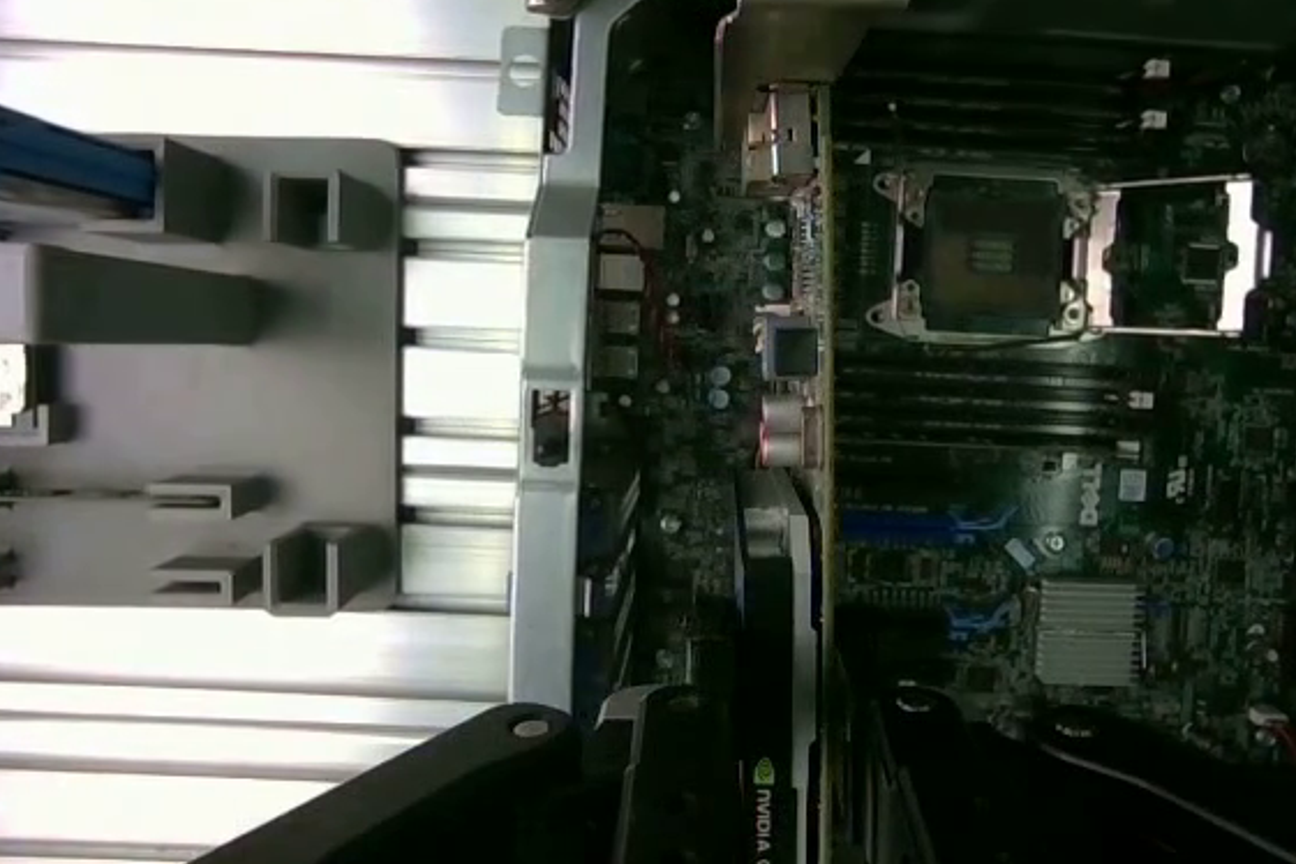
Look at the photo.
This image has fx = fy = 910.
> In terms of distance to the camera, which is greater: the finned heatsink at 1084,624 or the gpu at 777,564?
the finned heatsink
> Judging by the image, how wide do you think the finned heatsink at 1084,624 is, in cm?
approximately 4.6 cm
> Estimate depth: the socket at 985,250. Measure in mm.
approximately 383 mm
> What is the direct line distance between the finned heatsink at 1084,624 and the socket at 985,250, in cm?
approximately 16.5 cm
